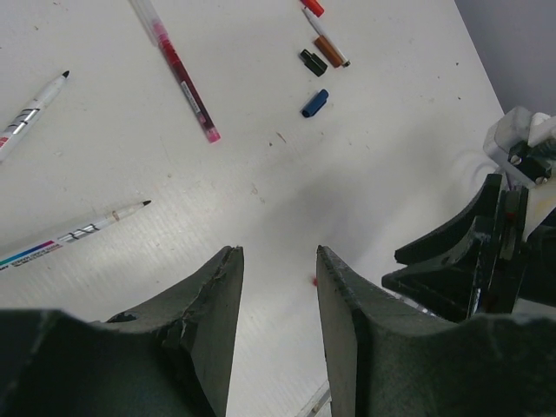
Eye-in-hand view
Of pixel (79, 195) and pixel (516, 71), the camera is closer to pixel (79, 195).
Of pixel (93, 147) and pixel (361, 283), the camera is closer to pixel (361, 283).
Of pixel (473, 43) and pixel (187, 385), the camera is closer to pixel (187, 385).
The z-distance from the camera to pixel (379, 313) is 7.7 cm.
